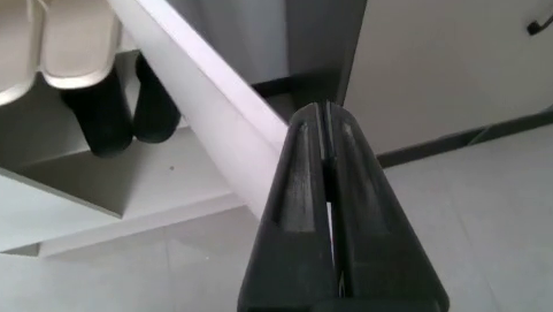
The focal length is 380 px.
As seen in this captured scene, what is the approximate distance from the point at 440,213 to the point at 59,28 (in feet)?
2.92

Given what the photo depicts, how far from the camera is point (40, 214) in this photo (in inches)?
26.57

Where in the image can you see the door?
[177, 62]

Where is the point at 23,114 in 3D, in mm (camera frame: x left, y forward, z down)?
(416, 636, -69)

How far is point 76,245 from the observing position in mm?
941

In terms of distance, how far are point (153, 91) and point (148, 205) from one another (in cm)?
28.3

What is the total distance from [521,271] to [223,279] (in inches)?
28.56

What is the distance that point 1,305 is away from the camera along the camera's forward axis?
0.90m

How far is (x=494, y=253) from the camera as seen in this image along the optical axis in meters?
0.91

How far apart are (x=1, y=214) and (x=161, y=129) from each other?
0.29m

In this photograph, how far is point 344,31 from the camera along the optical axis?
38.0 cm

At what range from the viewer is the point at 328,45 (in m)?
0.46

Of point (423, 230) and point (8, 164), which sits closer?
point (8, 164)

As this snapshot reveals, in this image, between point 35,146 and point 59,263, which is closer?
point 35,146

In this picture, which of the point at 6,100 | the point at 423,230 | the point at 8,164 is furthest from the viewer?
the point at 423,230

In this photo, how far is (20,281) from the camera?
0.92 m

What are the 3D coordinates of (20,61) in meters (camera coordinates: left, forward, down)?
(0.268, 0.401, -0.099)

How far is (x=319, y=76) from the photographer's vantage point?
57.5 centimetres
